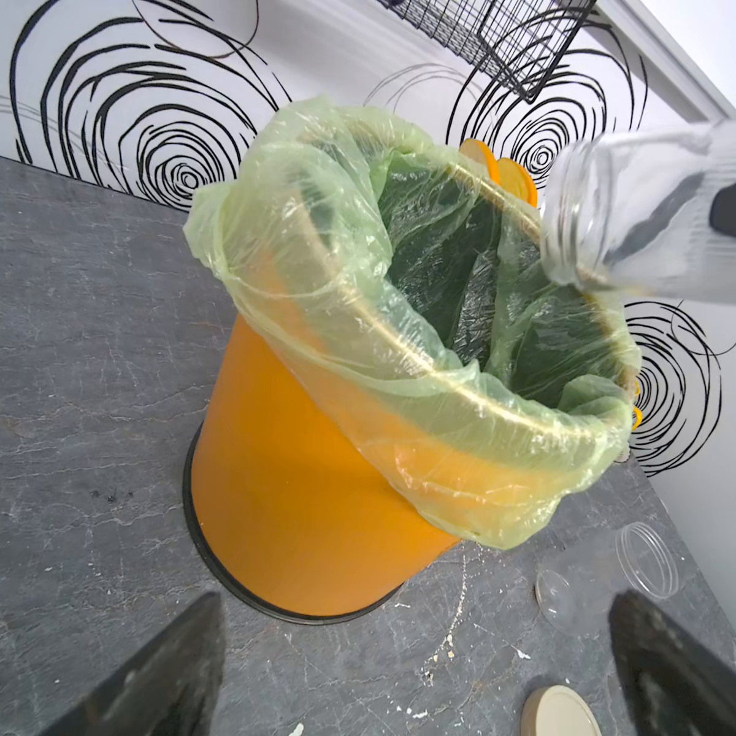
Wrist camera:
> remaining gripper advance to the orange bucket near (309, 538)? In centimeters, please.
Still 11.3cm.
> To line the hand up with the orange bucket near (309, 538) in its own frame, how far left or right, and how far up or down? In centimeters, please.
To center the orange bucket near (309, 538) on the tool axis, the gripper moves 6.4cm to the left and 10.3cm down.
